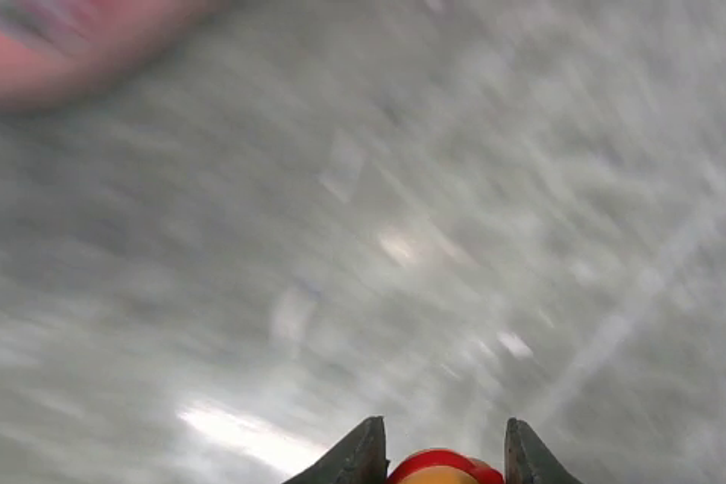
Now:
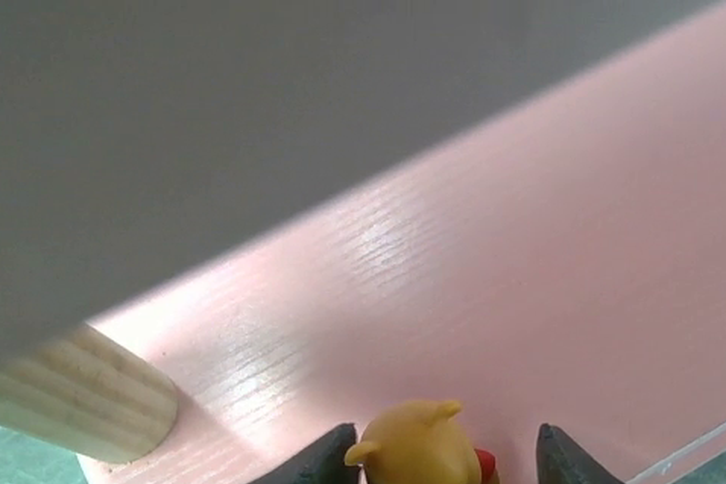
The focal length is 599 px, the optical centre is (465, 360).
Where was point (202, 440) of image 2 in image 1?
out of view
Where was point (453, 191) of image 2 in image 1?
out of view
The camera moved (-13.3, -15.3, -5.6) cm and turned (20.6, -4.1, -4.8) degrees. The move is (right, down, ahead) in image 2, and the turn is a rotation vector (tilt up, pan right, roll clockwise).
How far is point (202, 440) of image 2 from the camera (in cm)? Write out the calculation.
In image 1: out of view, so can't triangulate
Estimated depth ~ 17.0 cm
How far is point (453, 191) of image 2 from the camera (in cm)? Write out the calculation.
In image 1: out of view, so can't triangulate
Estimated depth ~ 19.1 cm
